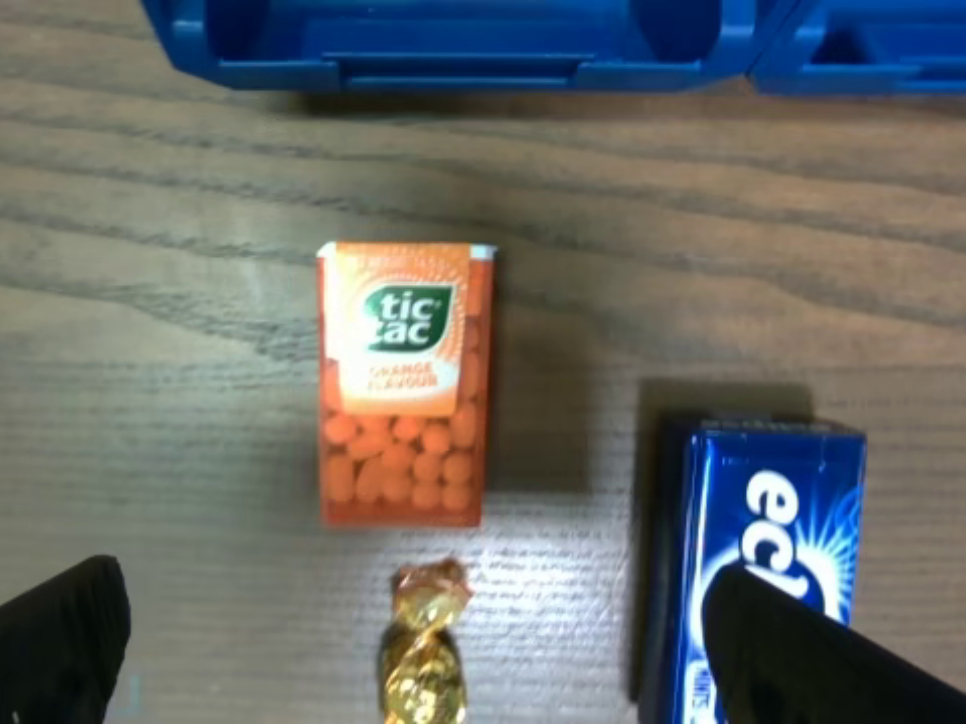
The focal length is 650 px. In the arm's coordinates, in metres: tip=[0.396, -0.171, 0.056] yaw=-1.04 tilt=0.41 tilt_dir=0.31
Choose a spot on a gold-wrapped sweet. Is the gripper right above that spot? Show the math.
Gold-wrapped sweet: at (423, 684)
Spot straight below the gripper: (398, 505)
Offset right in the image ~ 0.006 m
Offset up in the image ~ -0.044 m
Image right, in the arm's axes = (cos(yaw), sin(yaw)) = (cos(-1.04), sin(-1.04)) = (0.506, -0.862)
Image up, in the arm's axes = (-sin(yaw), cos(yaw)) = (0.862, 0.506)
Move = offset right * image right + offset up * image up = 0.006 * (0.506, -0.862) + (-0.044) * (0.862, 0.506) = (-0.035, -0.027) m
Goal = tip + move = (0.396, -0.171) + (-0.035, -0.027) = (0.361, -0.198) m
Length of the move = sqrt((-0.035)**2 + (-0.027)**2) = 0.044 m
Lined up (within 0.02 m)? 0.044 >= 0.02, so no
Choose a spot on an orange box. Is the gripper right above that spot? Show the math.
Orange box: at (405, 292)
Spot straight below the gripper: (398, 505)
Offset right in the image ~ 0.001 m
Offset up in the image ~ 0.048 m
Image right, in the arm's axes = (cos(yaw), sin(yaw)) = (cos(-1.04), sin(-1.04)) = (0.506, -0.862)
Image up, in the arm's axes = (-sin(yaw), cos(yaw)) = (0.862, 0.506)
Move = offset right * image right + offset up * image up = 0.001 * (0.506, -0.862) + 0.048 * (0.862, 0.506) = (0.042, 0.023) m
Goal = tip + move = (0.396, -0.171) + (0.042, 0.023) = (0.438, -0.148) m
Length of the move = sqrt(0.042**2 + 0.023**2) = 0.048 m
Lined up (within 0.02 m)? 0.048 >= 0.02, so no
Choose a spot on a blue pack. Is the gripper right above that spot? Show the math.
Blue pack: at (759, 499)
Spot straight below the gripper: (398, 505)
Offset right in the image ~ 0.075 m
Offset up in the image ~ 0.006 m
Image right, in the arm's axes = (cos(yaw), sin(yaw)) = (cos(-1.04), sin(-1.04)) = (0.506, -0.862)
Image up, in the arm's axes = (-sin(yaw), cos(yaw)) = (0.862, 0.506)
Move = offset right * image right + offset up * image up = 0.075 * (0.506, -0.862) + 0.006 * (0.862, 0.506) = (0.043, -0.062) m
Goal = tip + move = (0.396, -0.171) + (0.043, -0.062) = (0.439, -0.233) m
Length of the move = sqrt(0.043**2 + (-0.062)**2) = 0.075 m
Lined up (within 0.02 m)? 0.075 >= 0.02, so no
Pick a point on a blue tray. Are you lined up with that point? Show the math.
Blue tray: at (252, 43)
Spot straight below the gripper: (398, 505)
Offset right in the image ~ -0.029 m
Offset up in the image ~ 0.096 m
Image right, in the arm's axes = (cos(yaw), sin(yaw)) = (cos(-1.04), sin(-1.04)) = (0.506, -0.862)
Image up, in the arm's axes = (-sin(yaw), cos(yaw)) = (0.862, 0.506)
Move = offset right * image right + offset up * image up = -0.029 * (0.506, -0.862) + 0.096 * (0.862, 0.506) = (0.068, 0.074) m
Goal = tip + move = (0.396, -0.171) + (0.068, 0.074) = (0.464, -0.097) m
Length of the move = sqrt(0.068**2 + 0.074**2) = 0.100 m
Lined up (within 0.02 m)? 0.100 >= 0.02, so no
